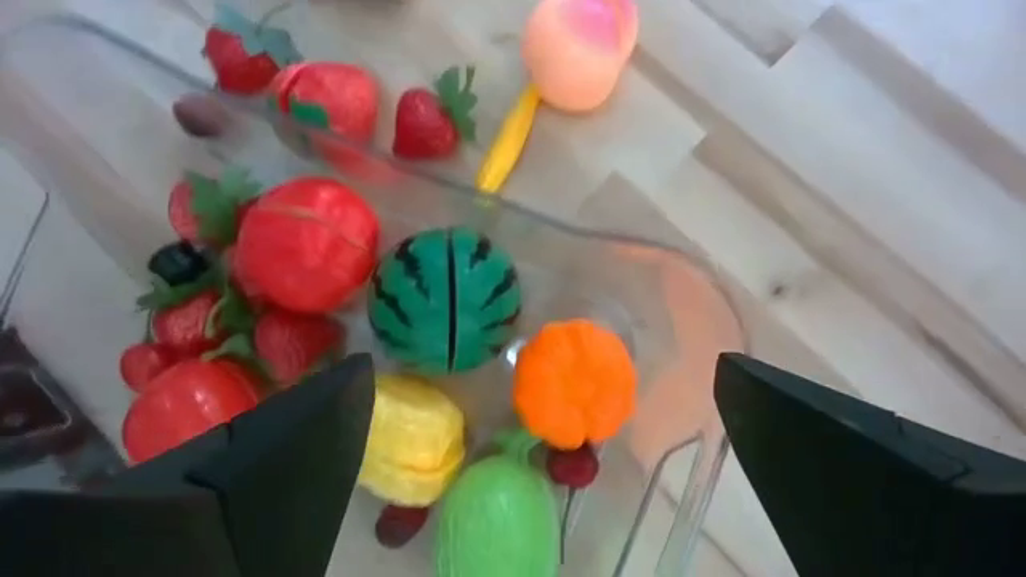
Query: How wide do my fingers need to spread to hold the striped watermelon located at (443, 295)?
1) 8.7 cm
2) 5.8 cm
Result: 2) 5.8 cm
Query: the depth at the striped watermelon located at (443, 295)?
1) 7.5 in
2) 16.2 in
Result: 1) 7.5 in
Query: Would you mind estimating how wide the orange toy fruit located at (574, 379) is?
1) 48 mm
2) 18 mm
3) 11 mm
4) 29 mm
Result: 1) 48 mm
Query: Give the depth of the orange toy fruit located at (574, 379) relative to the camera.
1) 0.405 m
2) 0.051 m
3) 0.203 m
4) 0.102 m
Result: 3) 0.203 m
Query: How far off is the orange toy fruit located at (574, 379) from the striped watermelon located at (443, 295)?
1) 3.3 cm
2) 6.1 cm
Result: 2) 6.1 cm
